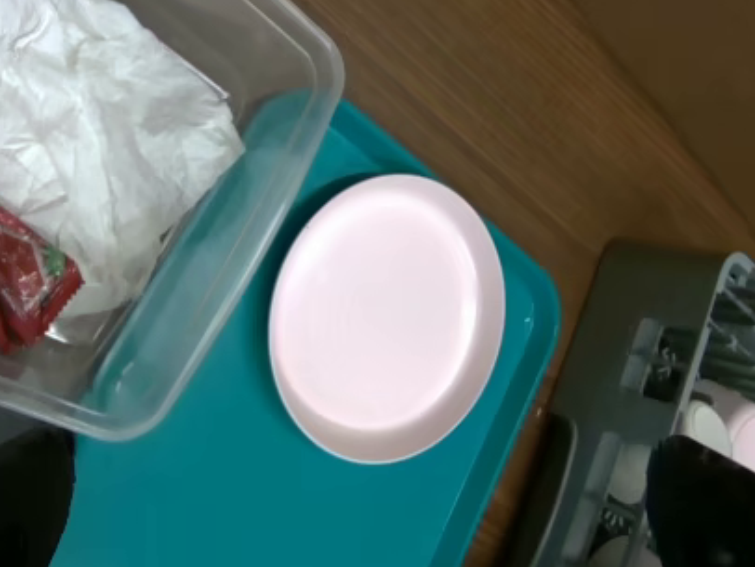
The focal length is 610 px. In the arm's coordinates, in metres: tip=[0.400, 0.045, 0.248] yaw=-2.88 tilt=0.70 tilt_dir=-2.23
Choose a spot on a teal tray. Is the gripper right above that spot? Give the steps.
Teal tray: pixel (218, 497)
Going straight down, the gripper lands at: (93, 291)
Offset right in the picture ≈ 0.072 m
Offset up in the picture ≈ -0.130 m
Picture right, in the arm's axes = (cos(yaw), sin(yaw)) = (cos(-2.88), sin(-2.88)) = (-0.966, -0.259)
Picture up, in the arm's axes = (-sin(yaw), cos(yaw)) = (0.259, -0.966)
Move = offset right · picture right + offset up · picture up = 0.072 · (-0.966, -0.259) + (-0.130) · (0.259, -0.966) = (-0.103, 0.107) m
New position = tip + move = (0.400, 0.045) + (-0.103, 0.107) = (0.297, 0.152) m
Length of the move = √((-0.103)² + 0.107²) = 0.149 m
Lined up (within 0.02 m)? 0.149 ≥ 0.02, so no
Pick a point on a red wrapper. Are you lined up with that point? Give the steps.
Red wrapper: pixel (19, 272)
Going straight down, the gripper lands at: (93, 291)
Offset right in the picture ≈ -0.032 m
Offset up in the picture ≈ 0.013 m
Picture right, in the arm's axes = (cos(yaw), sin(yaw)) = (cos(-2.88), sin(-2.88)) = (-0.966, -0.259)
Picture up, in the arm's axes = (-sin(yaw), cos(yaw)) = (0.259, -0.966)
Move = offset right · picture right + offset up · picture up = -0.032 · (-0.966, -0.259) + 0.013 · (0.259, -0.966) = (0.034, -0.004) m
New position = tip + move = (0.400, 0.045) + (0.034, -0.004) = (0.434, 0.041) m
Length of the move = √(0.034² + (-0.004)²) = 0.034 m
Lined up (within 0.02 m)? 0.034 ≥ 0.02, so no
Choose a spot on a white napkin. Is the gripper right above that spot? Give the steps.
White napkin: pixel (66, 110)
Going straight down, the gripper lands at: (93, 291)
Offset right in the picture ≈ -0.012 m
Offset up in the picture ≈ 0.084 m
Picture right, in the arm's axes = (cos(yaw), sin(yaw)) = (cos(-2.88), sin(-2.88)) = (-0.966, -0.259)
Picture up, in the arm's axes = (-sin(yaw), cos(yaw)) = (0.259, -0.966)
Move = offset right · picture right + offset up · picture up = -0.012 · (-0.966, -0.259) + 0.084 · (0.259, -0.966) = (0.033, -0.078) m
New position = tip + move = (0.400, 0.045) + (0.033, -0.078) = (0.433, -0.033) m
Length of the move = √(0.033² + (-0.078)²) = 0.085 m
Lined up (within 0.02 m)? 0.085 ≥ 0.02, so no
